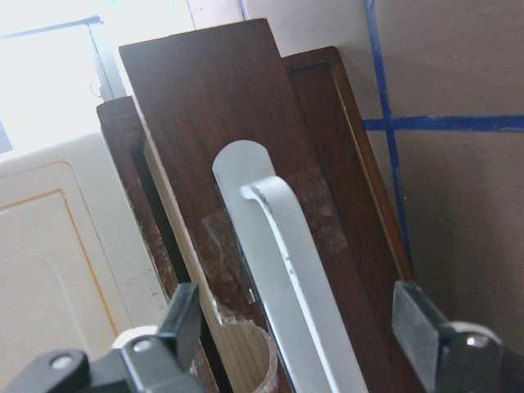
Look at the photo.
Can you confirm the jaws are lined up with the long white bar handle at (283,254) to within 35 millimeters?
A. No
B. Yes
B
